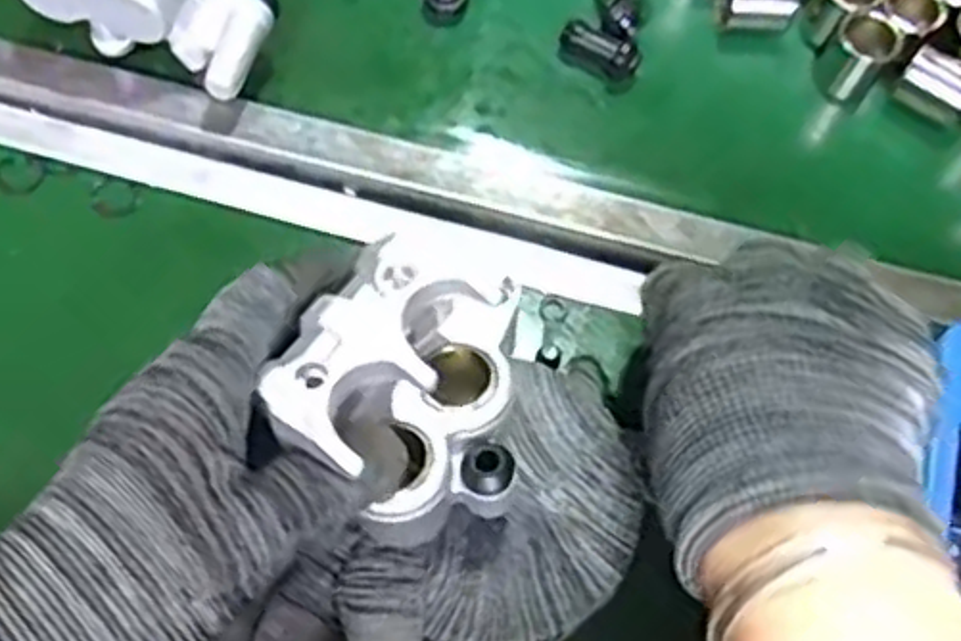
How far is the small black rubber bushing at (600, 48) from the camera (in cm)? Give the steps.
Edges: (558, 39), (638, 66)
True span: about 3.5 cm
Span in the image = sqrt((638 - 558)^2 + (66 - 39)^2) = 84 px
Focal length: about 1070 px
Depth = focal length * true span / span in the image = 1070 * 3.5 / 84 = 44.6 cm
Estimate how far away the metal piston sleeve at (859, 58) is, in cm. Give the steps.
Edges: (888, 19), (824, 96)
True span: about 4.1 cm
Span in the image = sqrt((888 - 824)^2 + (96 - 19)^2) = 100 px
Depth = focal length * true span / span in the image = 1070 * 4.1 / 100 = 43.9 cm
